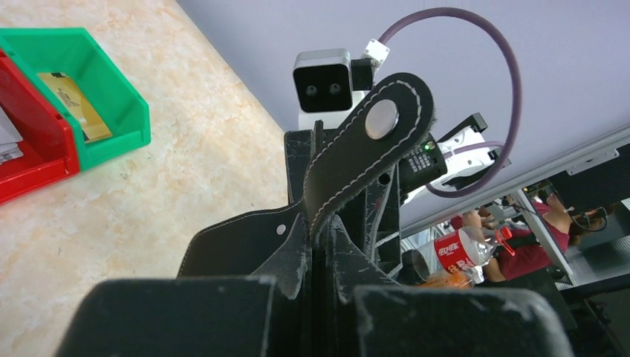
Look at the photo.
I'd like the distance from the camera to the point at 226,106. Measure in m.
It's roughly 0.755 meters from the lens.

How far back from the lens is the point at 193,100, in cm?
68.2 centimeters or so.

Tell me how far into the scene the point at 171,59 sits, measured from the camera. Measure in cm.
The depth is 69.2 centimeters.

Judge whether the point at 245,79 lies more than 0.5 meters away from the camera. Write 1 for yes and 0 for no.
1

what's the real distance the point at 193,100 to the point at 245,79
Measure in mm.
About 272 millimeters, straight-line.

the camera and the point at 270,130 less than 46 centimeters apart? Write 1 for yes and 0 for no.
0

